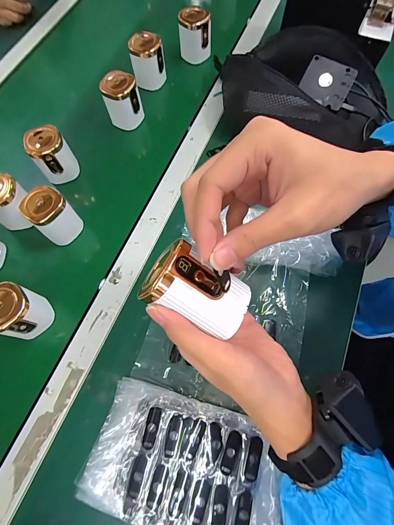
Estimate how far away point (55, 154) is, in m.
0.44
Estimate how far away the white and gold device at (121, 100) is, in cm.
50.4
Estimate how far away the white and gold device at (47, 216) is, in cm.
41.9
